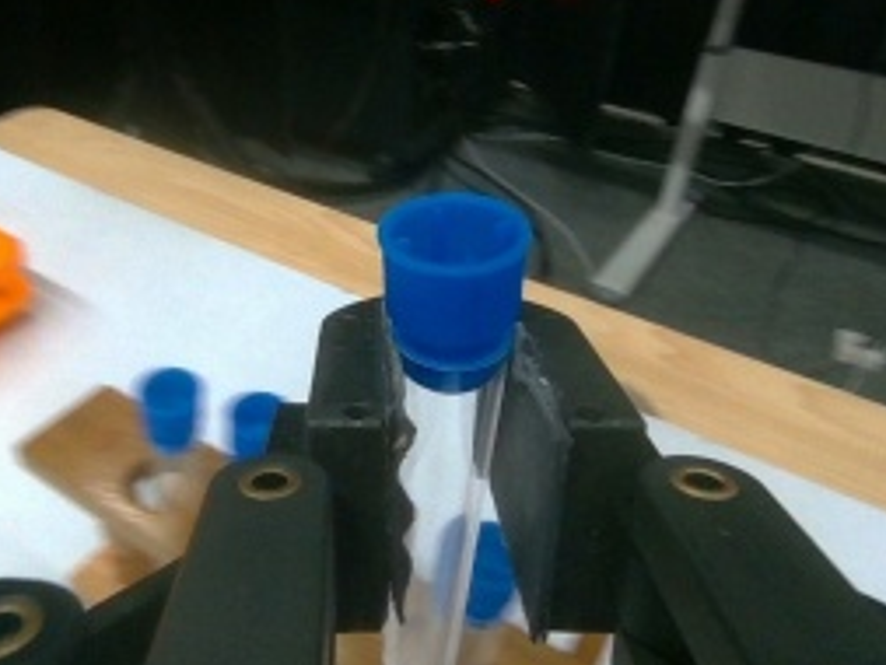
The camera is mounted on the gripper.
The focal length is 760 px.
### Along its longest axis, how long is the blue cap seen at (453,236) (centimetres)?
around 1.9 centimetres

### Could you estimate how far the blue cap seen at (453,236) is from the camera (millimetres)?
I'd say 73 millimetres.

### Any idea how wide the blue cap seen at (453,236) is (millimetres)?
roughly 12 millimetres

